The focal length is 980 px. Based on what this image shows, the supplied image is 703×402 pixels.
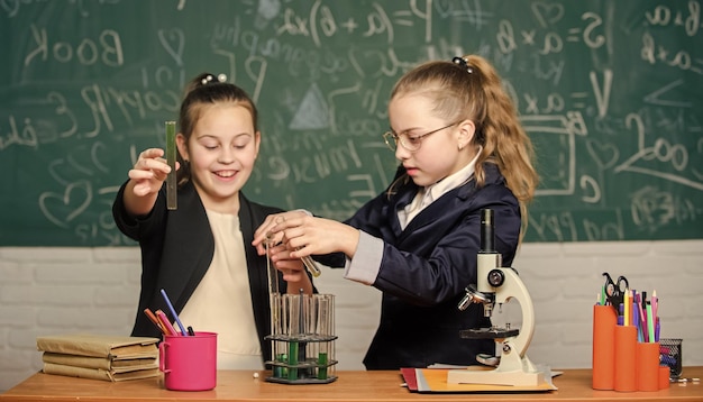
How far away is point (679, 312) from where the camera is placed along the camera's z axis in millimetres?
3799

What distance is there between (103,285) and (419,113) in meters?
1.93

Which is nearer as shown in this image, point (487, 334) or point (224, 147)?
point (487, 334)

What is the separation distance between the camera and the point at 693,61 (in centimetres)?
380

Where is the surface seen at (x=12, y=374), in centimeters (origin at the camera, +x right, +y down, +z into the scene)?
(-131, 67, 380)

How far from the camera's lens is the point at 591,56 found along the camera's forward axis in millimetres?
3799

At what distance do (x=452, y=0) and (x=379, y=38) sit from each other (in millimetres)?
317

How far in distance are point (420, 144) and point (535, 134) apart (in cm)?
159

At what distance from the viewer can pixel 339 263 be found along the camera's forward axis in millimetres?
2439

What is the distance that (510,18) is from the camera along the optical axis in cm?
378

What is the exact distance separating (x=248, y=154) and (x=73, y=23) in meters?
1.69

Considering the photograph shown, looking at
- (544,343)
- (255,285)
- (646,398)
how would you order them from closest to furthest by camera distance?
(646,398) < (255,285) < (544,343)

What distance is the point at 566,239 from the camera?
3787mm

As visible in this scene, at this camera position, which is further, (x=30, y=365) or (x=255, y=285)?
(x=30, y=365)

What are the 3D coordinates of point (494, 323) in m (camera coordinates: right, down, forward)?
(0.52, 0.45, 3.58)

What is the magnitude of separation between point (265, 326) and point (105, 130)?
5.68ft

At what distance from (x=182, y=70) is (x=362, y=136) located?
74 cm

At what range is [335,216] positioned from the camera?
376 cm

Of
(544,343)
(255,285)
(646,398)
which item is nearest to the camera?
(646,398)

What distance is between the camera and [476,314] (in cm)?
228

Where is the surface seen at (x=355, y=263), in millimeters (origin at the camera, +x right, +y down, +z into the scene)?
(8, 124, 1961)

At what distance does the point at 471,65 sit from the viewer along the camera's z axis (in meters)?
2.44
